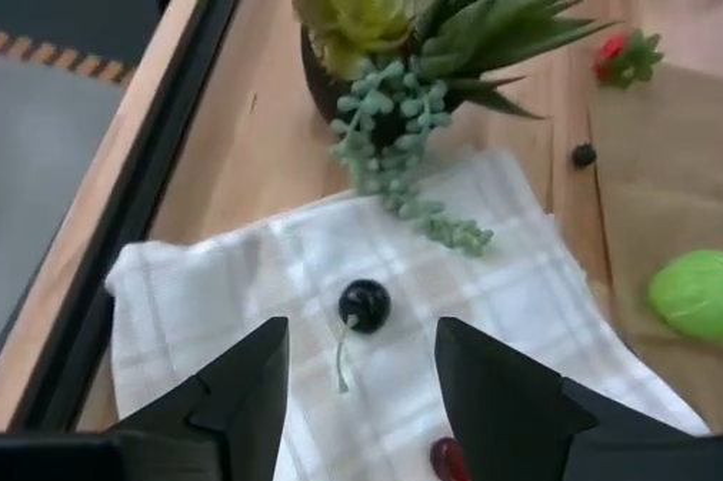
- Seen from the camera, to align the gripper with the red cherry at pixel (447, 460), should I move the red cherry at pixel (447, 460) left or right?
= left
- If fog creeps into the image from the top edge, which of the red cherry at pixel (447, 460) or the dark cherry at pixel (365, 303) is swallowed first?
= the dark cherry
